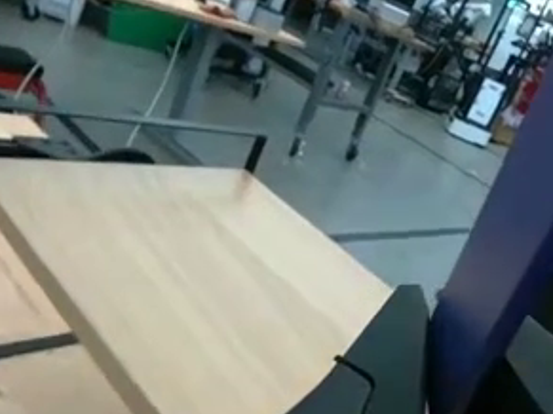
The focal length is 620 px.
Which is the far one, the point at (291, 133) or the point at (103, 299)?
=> The point at (291, 133) is farther.
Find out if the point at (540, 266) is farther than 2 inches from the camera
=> Yes.
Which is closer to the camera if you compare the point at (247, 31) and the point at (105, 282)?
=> It's the point at (105, 282).
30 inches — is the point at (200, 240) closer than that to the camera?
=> Yes.
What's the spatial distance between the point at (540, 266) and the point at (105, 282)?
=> My estimate is 10.1 inches.
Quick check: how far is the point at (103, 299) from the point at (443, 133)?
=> Estimated: 200.9 inches.
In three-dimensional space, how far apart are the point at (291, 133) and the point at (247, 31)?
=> roughly 47.0 inches
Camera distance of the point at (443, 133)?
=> 201.3 inches, roughly.
